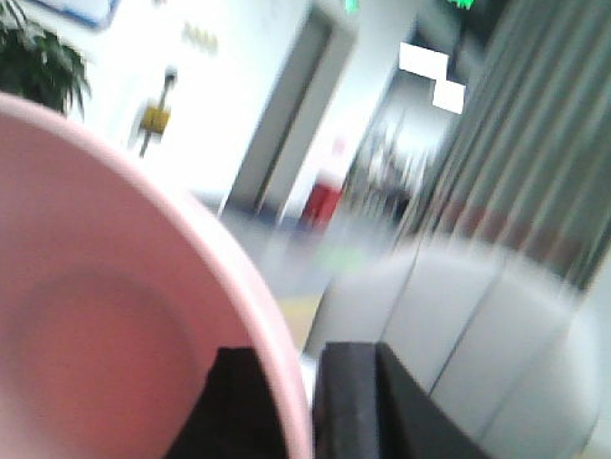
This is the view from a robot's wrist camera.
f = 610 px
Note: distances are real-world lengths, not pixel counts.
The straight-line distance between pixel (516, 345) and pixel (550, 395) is 11.0 cm.
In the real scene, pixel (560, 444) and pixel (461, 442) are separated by 96.4 cm, point to point.
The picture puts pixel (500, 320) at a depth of 110.0 cm.
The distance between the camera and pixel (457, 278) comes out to 114.5 cm.
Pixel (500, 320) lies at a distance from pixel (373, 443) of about 107.3 cm.
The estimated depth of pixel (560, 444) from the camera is 92.9 cm.
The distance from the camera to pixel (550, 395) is 97.5 cm.
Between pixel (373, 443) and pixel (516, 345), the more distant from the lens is pixel (516, 345).
